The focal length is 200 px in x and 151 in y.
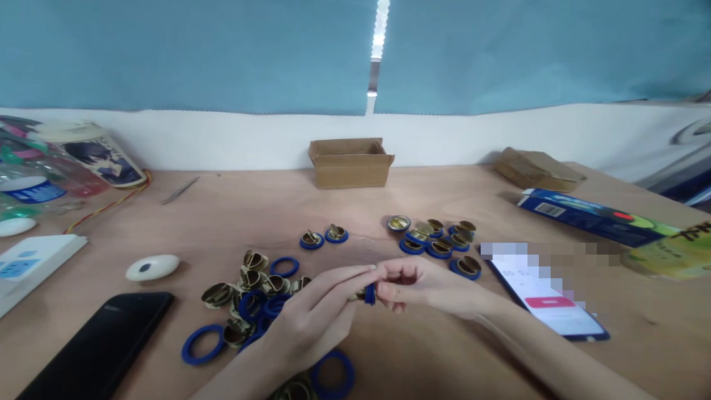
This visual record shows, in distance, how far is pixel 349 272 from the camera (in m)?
0.18

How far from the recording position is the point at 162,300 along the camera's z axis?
24.8 centimetres

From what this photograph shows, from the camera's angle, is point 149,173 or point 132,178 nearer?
point 132,178

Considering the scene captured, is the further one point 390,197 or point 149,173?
point 149,173

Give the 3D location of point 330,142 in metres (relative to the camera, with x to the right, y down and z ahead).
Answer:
(-0.064, -0.188, 0.492)

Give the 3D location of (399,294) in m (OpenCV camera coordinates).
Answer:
(0.043, 0.121, 0.188)

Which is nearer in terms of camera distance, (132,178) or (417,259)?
(417,259)

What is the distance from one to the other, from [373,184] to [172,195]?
1.600 ft

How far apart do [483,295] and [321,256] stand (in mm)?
228

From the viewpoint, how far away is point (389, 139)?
1.975 ft

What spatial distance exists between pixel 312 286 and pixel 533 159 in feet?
2.12

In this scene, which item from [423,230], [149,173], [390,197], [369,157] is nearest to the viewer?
[423,230]

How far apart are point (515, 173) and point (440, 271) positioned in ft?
1.69

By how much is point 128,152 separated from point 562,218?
1063mm

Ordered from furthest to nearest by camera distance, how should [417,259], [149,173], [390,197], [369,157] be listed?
[149,173]
[390,197]
[369,157]
[417,259]

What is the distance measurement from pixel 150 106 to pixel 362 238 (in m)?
0.60

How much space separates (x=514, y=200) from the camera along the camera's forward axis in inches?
18.85

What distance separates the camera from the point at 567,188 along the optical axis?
505mm

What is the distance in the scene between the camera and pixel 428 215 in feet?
1.40

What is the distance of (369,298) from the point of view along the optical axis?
0.599 ft

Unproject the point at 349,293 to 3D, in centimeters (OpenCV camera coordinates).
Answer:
(-0.5, 10.8, 16.8)

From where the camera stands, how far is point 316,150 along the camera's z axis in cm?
48.4

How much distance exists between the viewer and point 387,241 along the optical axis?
0.36m
